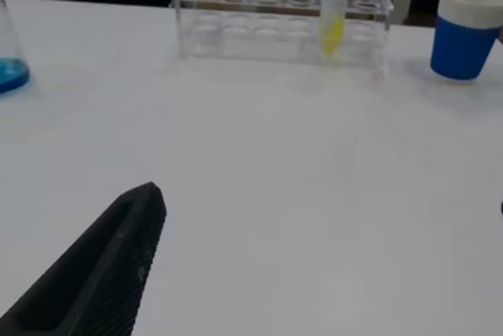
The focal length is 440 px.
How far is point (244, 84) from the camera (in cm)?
47.6
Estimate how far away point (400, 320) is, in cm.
27.0
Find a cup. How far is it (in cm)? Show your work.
Location: (473, 8)
Edges: (436, 26), (496, 38)
Span in the image = √((496 - 436)² + (38 - 26)²) = 61 px
Actual span ≈ 6.6 cm
Depth = focal length × actual span / span in the image = 440 × 6.6 / 61 = 47.6 cm
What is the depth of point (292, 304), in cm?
27.3
